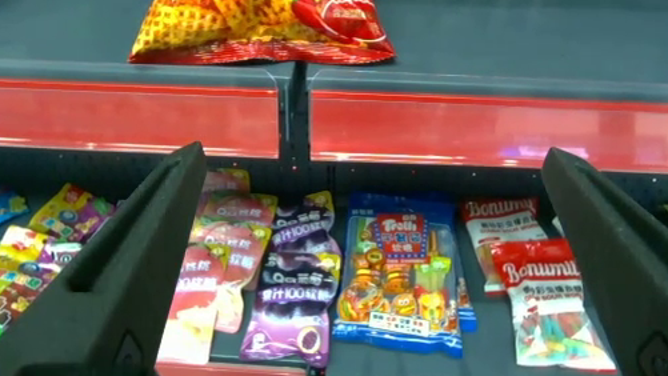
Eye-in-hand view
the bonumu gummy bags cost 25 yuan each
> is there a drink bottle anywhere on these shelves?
no, i don't see any drink bottle here.
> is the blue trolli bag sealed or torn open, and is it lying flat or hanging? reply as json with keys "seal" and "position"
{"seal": "sealed", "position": "lying flat"}
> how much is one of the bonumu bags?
25 yuan
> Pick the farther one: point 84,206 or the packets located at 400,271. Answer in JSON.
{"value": "point 84,206"}
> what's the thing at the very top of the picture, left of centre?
it's a shiny red and yellow snack bag, only partly in view.
